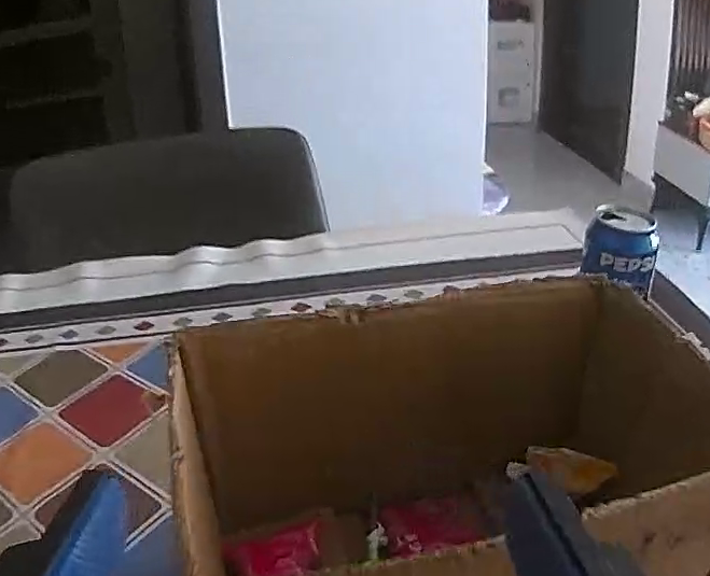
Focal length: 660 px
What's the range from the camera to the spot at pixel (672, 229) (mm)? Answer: The spot at pixel (672, 229) sits about 2434 mm away.
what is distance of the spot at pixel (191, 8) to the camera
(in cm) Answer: Roughly 126.0 cm from the viewpoint.
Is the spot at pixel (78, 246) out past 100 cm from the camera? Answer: No
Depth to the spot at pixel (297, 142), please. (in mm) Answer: The depth is 756 mm.
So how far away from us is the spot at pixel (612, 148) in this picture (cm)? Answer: I'd say 299.4 cm.
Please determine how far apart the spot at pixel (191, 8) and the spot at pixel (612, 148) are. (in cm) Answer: I'd say 234.8 cm.
